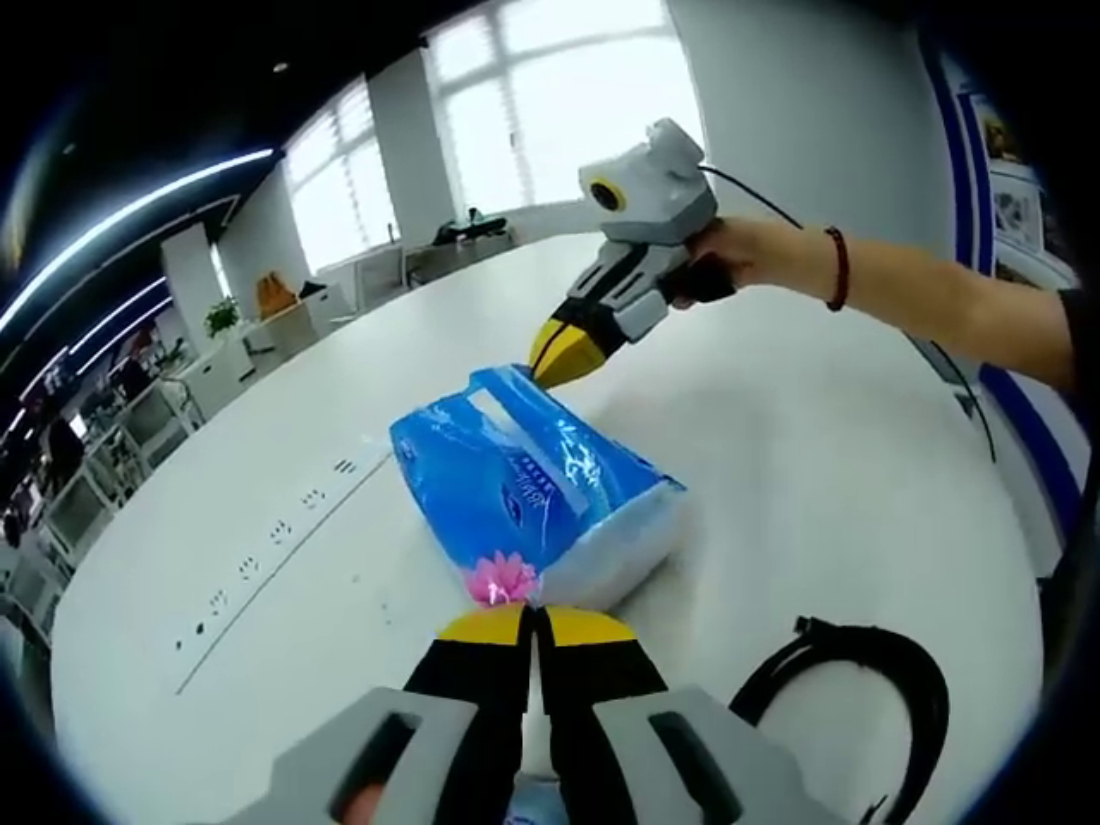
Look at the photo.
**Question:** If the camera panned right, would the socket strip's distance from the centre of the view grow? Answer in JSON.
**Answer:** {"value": "yes"}

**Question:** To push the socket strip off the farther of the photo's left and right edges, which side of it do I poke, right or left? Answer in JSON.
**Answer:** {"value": "left"}

